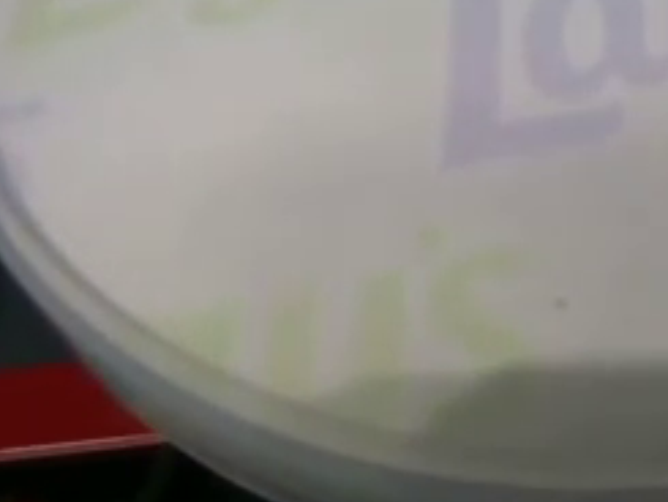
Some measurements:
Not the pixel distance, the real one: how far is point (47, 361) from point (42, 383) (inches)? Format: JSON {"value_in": 0.4}
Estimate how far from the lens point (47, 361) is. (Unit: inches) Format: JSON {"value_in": 15.3}
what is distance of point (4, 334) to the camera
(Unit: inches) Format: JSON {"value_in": 16.1}
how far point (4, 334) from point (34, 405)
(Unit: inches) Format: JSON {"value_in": 1.6}
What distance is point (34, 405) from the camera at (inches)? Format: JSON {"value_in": 15.2}
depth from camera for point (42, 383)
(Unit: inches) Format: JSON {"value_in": 15.2}
